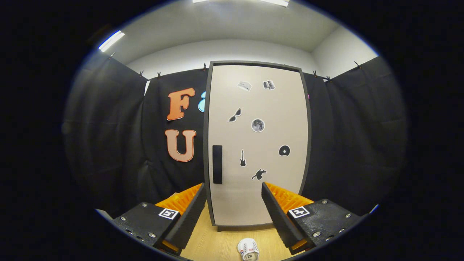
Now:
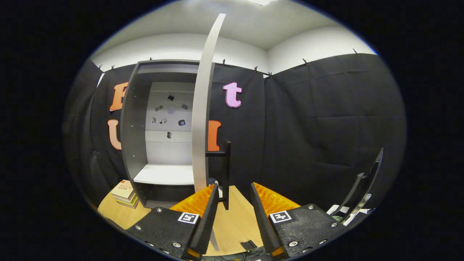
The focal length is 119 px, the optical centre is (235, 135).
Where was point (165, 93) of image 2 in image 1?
hidden
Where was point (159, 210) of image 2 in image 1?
on the gripper
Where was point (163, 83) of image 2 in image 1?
hidden
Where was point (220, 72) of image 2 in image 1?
hidden
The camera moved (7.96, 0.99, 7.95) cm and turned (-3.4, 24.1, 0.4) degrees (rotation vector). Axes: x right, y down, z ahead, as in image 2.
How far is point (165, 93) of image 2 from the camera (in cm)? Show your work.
In image 1: hidden, so can't triangulate
Estimated depth ≈ 62.4 cm
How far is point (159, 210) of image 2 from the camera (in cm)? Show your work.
In image 1: it moves with the camera, so can't triangulate
Estimated depth ≈ 6.2 cm
